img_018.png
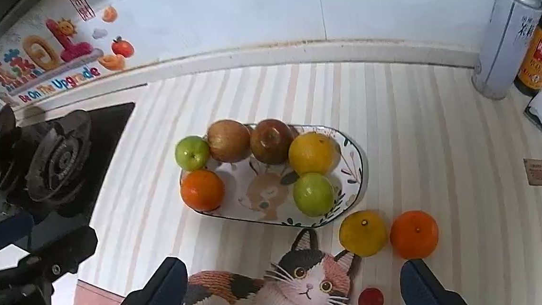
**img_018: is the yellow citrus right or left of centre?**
right

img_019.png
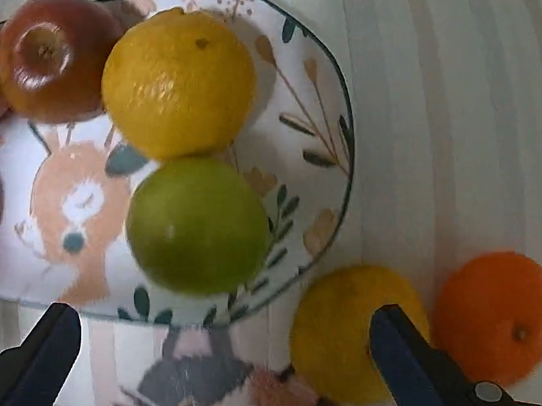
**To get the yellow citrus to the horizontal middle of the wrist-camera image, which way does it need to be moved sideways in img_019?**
right

